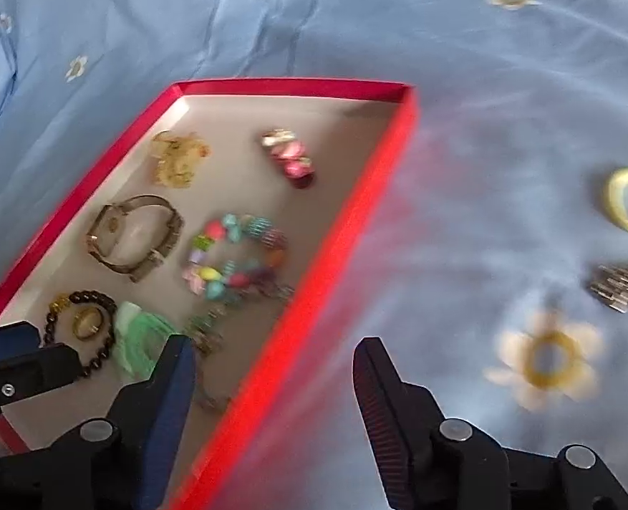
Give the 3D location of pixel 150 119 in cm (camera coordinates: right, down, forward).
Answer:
(-13.5, -11.2, 33.5)

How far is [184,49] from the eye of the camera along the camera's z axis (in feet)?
1.560

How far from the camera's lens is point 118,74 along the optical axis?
1.646 ft

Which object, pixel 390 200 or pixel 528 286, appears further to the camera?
pixel 390 200

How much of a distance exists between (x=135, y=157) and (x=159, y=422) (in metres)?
0.293

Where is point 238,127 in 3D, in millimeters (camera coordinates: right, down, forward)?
(-56, -96, 320)

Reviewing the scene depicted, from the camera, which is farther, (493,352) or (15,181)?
(15,181)

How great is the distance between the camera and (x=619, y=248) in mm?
173

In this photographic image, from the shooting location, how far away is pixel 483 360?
0.546ft

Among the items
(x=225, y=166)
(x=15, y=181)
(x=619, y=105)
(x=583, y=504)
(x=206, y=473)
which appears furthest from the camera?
(x=15, y=181)

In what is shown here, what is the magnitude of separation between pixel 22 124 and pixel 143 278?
0.487m

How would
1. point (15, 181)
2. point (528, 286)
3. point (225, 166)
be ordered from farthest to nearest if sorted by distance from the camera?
point (15, 181)
point (225, 166)
point (528, 286)

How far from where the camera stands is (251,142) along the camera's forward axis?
0.994ft

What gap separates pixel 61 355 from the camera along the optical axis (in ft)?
0.531

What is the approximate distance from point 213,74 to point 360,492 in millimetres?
414

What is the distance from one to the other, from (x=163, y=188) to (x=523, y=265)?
9.49 inches

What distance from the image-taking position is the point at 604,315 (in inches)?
6.29

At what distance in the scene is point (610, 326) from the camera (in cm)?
15.5

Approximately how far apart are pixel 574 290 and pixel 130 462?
182 mm

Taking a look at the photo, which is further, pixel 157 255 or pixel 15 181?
pixel 15 181

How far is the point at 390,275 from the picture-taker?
0.206 m

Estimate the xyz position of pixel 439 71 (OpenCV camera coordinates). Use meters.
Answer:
(0.088, -0.123, 0.275)

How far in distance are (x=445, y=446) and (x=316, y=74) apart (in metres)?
0.318
